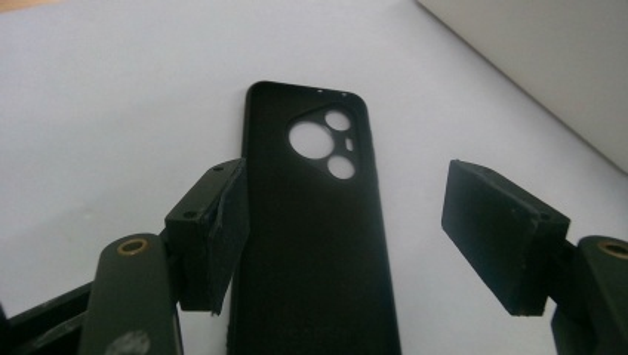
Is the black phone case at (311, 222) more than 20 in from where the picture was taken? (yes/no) no
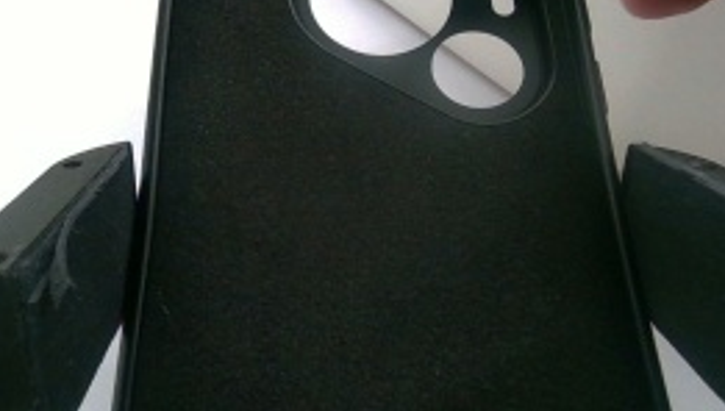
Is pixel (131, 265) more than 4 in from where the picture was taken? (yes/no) no
